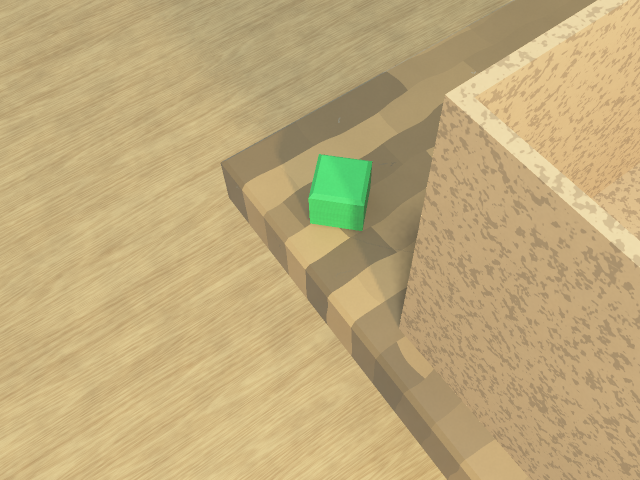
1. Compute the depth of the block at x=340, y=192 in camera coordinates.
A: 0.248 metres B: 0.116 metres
A: 0.248 metres
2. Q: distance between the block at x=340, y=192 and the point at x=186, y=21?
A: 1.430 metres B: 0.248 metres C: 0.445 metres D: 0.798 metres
A: 1.430 metres
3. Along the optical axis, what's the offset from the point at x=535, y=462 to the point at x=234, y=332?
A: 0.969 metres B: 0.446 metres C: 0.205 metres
A: 0.969 metres
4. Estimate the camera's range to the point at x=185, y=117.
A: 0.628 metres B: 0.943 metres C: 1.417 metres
C: 1.417 metres
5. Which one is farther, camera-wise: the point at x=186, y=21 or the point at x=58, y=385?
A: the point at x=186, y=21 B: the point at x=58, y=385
A: the point at x=186, y=21
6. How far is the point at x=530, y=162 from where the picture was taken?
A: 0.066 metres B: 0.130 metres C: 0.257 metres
B: 0.130 metres
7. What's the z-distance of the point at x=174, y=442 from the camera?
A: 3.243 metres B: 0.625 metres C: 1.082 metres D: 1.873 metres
C: 1.082 metres
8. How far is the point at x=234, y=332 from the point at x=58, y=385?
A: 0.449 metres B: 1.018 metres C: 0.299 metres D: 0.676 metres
C: 0.299 metres
